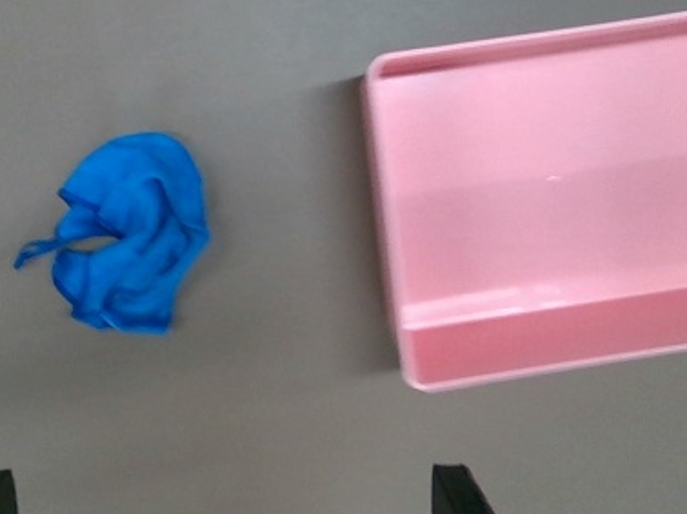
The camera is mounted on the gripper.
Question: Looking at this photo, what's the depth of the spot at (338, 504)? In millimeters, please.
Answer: I'd estimate 650 millimeters.

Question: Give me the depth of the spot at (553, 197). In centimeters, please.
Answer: Maybe 60.5 centimeters.

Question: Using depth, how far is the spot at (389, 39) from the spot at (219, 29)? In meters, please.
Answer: Around 0.137 meters, point to point.

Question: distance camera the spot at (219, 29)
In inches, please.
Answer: Roughly 21.4 inches.

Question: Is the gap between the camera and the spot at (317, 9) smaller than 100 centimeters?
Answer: yes

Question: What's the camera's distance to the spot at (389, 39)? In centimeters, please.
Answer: The spot at (389, 39) sits about 56.2 centimeters away.

